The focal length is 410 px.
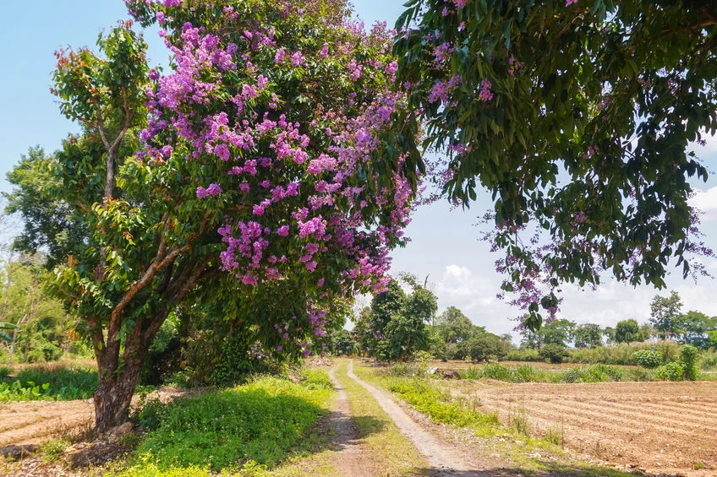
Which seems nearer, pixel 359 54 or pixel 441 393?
pixel 359 54

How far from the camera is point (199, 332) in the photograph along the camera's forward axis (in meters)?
20.7

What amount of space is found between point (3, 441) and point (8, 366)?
18.8 m

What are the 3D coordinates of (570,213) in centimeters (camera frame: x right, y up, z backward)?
(401, 48, -769)

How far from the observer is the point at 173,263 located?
12109mm

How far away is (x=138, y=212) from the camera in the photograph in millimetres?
10094

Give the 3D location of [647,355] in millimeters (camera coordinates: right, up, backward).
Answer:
(26330, -10717, -37031)

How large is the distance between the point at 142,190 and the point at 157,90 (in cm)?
243

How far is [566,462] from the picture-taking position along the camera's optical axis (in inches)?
348

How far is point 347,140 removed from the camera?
648cm

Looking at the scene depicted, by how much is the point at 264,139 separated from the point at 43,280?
6.32 m

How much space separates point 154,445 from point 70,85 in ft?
30.7

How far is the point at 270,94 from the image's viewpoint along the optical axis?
9.21m

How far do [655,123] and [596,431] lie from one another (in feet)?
33.5

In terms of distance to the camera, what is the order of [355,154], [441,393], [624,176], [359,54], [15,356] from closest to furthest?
[355,154], [624,176], [359,54], [441,393], [15,356]

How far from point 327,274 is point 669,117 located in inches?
278

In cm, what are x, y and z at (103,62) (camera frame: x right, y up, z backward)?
(-670, 462, -1067)

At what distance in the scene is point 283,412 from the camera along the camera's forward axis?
1260 cm

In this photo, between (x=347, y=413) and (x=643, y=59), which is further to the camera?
(x=347, y=413)

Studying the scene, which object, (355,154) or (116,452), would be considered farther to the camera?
(116,452)

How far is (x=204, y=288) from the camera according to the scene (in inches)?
492

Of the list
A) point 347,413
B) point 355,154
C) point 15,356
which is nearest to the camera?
point 355,154

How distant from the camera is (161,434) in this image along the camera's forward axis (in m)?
9.02
